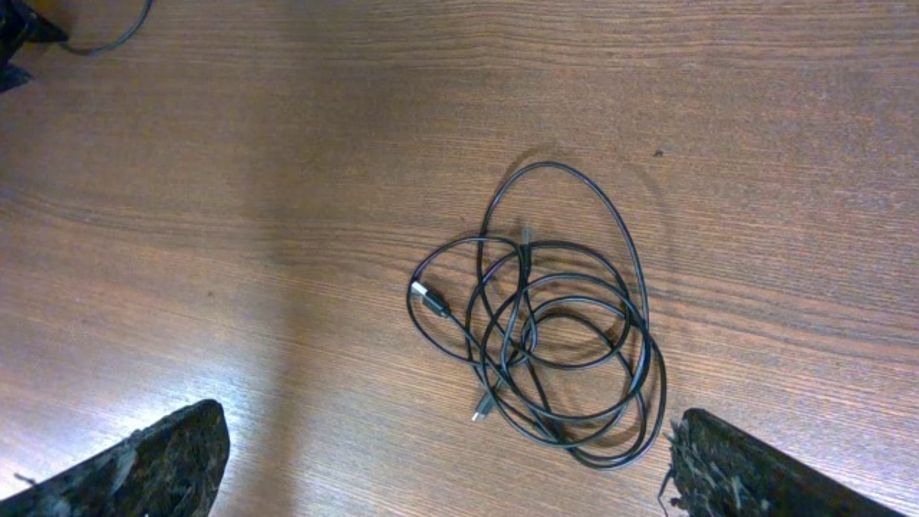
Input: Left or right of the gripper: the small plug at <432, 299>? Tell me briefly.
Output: Left for the small plug at <432, 299>.
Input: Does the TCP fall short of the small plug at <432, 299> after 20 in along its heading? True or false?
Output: false
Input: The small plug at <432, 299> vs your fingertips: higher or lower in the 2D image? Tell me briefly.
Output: The small plug at <432, 299> is higher in the 2D image.
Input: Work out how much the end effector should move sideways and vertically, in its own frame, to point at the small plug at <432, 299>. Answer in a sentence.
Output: It's 0.7 in left and 3.8 in down in the gripper's frame.
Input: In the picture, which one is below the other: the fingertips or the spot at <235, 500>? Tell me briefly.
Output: In the picture, the spot at <235, 500> is below the fingertips.
